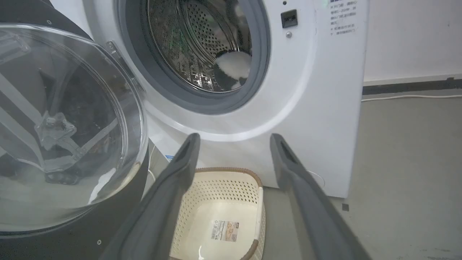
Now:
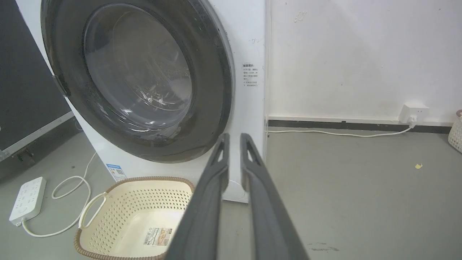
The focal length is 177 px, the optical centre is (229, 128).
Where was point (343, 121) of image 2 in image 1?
[450, 78]
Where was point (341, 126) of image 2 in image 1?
[446, 85]
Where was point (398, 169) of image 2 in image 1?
out of view
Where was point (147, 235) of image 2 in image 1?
[214, 229]
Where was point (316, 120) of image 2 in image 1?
[407, 81]
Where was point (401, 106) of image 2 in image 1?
out of view
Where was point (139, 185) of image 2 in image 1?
[200, 177]
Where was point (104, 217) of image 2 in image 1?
hidden
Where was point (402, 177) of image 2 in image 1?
out of view
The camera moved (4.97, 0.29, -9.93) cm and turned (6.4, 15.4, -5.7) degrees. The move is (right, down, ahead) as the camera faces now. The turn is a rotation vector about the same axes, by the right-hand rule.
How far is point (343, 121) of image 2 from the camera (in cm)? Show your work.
Same point in image 1: (450, 78)
Lens distortion: too large to triangulate
Estimated depth ≈ 91.4 cm
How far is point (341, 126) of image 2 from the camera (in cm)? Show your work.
Same point in image 1: (446, 85)
Lens distortion: too large to triangulate
Estimated depth ≈ 93.2 cm
